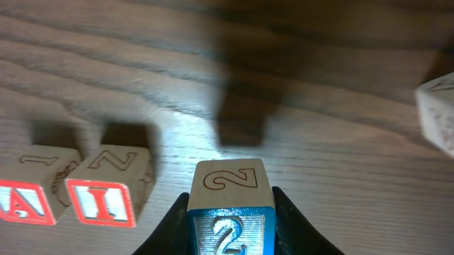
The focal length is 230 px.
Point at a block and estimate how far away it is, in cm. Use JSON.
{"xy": [230, 205], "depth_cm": 7.9}
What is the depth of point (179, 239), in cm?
7.0
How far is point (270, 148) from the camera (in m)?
0.124
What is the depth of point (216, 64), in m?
0.106
